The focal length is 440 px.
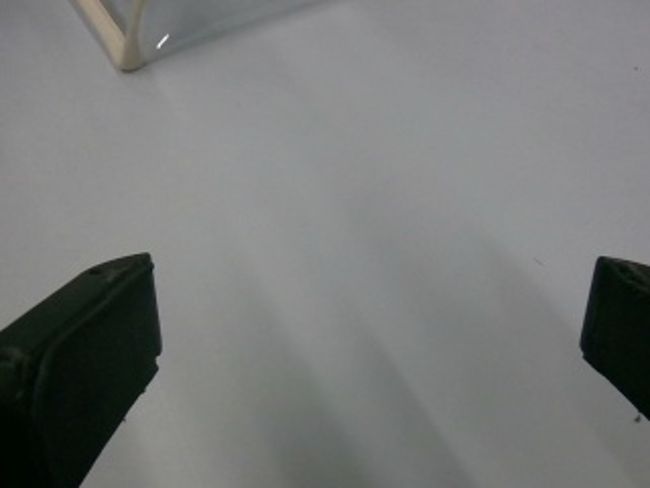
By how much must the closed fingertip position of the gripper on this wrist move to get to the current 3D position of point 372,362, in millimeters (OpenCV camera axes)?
(5, 34, 37)

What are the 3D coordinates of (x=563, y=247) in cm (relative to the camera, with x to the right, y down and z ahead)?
(9.4, 0.1, 17.1)

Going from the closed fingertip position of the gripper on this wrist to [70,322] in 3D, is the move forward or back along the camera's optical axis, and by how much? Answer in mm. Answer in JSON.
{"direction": "back", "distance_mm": 49}

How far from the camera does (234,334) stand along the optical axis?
155 millimetres

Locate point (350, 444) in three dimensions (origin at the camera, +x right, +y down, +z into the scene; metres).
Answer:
(0.008, 0.062, 0.137)

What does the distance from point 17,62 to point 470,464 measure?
0.272m

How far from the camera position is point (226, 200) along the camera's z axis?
0.182 metres

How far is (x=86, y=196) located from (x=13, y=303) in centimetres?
4.9

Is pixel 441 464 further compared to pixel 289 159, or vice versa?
pixel 289 159

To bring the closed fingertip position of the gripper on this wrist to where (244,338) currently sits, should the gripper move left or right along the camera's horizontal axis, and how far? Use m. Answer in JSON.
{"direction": "left", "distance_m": 0.038}

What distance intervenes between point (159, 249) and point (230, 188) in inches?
1.49

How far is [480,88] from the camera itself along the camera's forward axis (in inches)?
8.44

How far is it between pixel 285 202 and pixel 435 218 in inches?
2.41

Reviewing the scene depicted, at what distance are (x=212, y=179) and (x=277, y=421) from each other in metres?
0.101

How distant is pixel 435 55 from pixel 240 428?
196 mm

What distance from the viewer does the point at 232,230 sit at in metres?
0.175

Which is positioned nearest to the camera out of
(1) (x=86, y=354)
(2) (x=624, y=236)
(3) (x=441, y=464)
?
(1) (x=86, y=354)

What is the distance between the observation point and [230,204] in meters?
0.181

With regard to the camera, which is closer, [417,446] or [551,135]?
[417,446]

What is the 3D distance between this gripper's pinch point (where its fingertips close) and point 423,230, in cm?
7.0

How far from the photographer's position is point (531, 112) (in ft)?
0.676

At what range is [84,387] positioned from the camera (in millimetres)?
64

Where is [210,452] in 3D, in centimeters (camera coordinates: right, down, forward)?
(-3.5, 6.4, 13.6)

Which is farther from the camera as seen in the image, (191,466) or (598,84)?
(598,84)

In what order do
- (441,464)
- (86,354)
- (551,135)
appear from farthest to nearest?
(551,135) > (441,464) > (86,354)

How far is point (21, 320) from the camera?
0.064 metres

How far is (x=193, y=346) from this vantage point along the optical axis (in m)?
0.152
